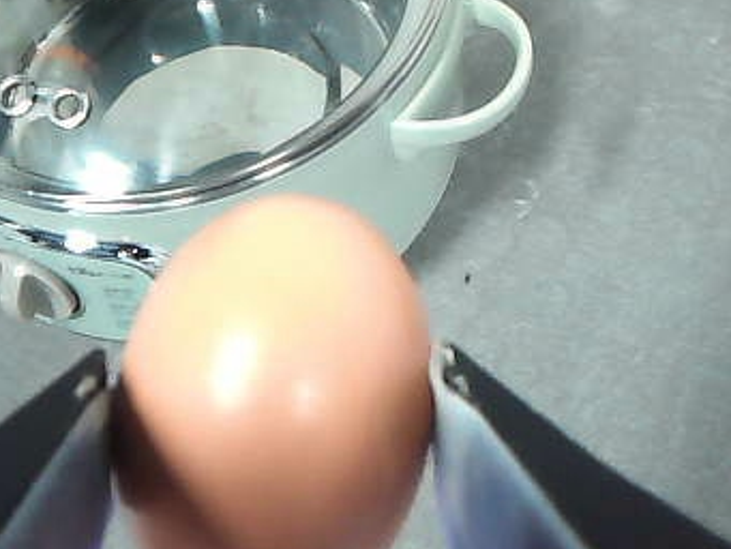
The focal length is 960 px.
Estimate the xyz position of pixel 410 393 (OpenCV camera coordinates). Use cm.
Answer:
(0.5, 1.4, 12.1)

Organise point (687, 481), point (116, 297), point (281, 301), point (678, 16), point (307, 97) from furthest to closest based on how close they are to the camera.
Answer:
point (678, 16)
point (307, 97)
point (687, 481)
point (116, 297)
point (281, 301)

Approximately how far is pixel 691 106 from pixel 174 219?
28.9 cm

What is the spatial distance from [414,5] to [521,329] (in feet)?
0.512

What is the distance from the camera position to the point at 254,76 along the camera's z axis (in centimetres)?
50.2

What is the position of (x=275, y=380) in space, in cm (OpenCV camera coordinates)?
(-1.0, 1.2, 11.1)

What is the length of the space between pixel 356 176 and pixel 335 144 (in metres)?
0.024

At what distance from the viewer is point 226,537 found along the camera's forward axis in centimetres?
11.2

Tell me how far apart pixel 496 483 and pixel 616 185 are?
39.3cm

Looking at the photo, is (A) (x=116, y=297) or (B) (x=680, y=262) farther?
(B) (x=680, y=262)

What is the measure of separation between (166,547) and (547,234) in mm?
371

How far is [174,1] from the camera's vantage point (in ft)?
1.611

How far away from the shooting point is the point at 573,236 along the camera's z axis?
46.6 centimetres

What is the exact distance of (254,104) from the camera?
0.494m

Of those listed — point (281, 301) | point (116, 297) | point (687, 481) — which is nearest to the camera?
point (281, 301)

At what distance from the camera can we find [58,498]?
0.327ft

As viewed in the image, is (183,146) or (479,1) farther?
(183,146)

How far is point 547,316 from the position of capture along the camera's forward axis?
44.7 centimetres

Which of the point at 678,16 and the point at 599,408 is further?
the point at 678,16

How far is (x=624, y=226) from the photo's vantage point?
467 mm

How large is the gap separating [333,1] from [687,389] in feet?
0.791

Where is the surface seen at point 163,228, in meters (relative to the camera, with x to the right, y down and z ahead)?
(-0.071, -0.016, 0.334)

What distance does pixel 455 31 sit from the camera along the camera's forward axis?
374 millimetres
